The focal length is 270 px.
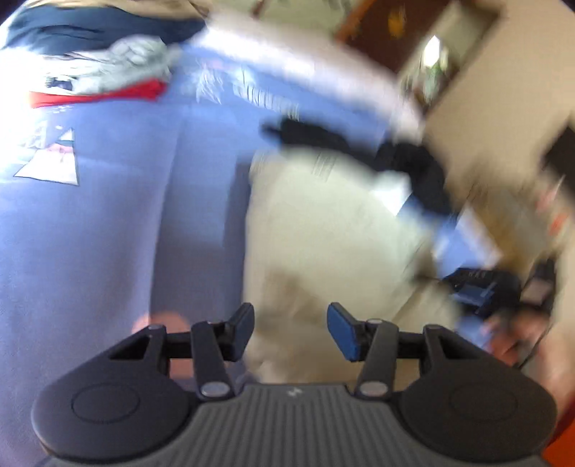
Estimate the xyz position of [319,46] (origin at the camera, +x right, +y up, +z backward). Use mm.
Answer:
(117, 928, -973)

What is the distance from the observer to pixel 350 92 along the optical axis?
0.795 meters

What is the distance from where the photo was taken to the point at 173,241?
0.209 meters

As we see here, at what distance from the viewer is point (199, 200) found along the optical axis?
0.252 m

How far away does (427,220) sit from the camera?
1.660 ft

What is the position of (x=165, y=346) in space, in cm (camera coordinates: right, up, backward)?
(-4.5, -3.5, -8.1)

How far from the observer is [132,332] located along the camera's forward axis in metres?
0.148

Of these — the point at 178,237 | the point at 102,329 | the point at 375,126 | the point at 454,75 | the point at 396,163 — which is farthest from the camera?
the point at 454,75

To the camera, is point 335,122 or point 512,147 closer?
point 335,122

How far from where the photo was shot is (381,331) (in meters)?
0.091

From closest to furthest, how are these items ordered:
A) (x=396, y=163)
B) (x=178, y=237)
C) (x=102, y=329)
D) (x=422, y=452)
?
(x=422, y=452), (x=102, y=329), (x=178, y=237), (x=396, y=163)

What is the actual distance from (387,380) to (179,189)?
9.91 inches

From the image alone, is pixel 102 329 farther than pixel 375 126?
No

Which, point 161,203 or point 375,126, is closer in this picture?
point 161,203

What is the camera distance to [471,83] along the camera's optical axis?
4.814 feet

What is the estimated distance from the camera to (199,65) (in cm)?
49.9

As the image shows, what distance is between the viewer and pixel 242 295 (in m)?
0.208

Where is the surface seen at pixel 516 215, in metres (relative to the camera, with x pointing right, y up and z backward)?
(1.073, 0.153, -0.949)

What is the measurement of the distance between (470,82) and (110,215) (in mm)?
2397

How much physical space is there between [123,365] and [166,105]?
0.404 m

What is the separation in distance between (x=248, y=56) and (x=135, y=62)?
1.629ft

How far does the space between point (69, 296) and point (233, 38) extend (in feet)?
2.562

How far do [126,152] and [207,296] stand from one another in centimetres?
19.7
